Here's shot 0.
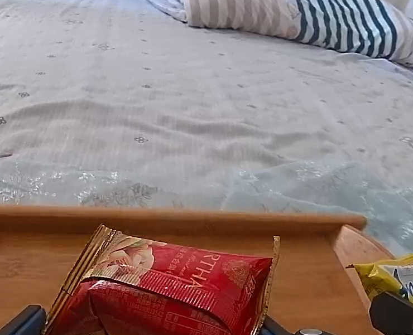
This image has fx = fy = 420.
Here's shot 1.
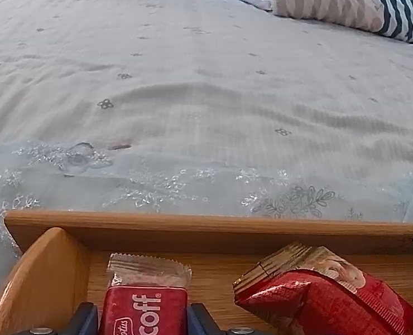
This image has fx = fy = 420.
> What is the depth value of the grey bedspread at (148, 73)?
440 mm
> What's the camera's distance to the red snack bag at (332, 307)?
154 mm
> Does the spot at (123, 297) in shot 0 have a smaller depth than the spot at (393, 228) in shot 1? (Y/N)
Y
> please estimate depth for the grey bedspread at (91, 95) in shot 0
500 mm
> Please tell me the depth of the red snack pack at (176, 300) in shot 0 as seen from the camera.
124 mm
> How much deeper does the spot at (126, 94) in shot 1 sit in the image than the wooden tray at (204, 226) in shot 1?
172 mm
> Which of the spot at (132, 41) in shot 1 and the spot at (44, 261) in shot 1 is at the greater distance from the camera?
the spot at (132, 41) in shot 1
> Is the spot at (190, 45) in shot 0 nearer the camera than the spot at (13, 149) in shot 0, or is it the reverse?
the spot at (13, 149) in shot 0
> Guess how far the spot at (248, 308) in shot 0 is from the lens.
125 mm
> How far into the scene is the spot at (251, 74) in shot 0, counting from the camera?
745 mm
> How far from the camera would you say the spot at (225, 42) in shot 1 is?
611 mm
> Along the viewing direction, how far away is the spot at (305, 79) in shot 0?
818 mm
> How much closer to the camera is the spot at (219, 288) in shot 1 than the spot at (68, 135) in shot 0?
220 mm
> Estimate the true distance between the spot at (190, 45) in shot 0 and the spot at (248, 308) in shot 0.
759 mm
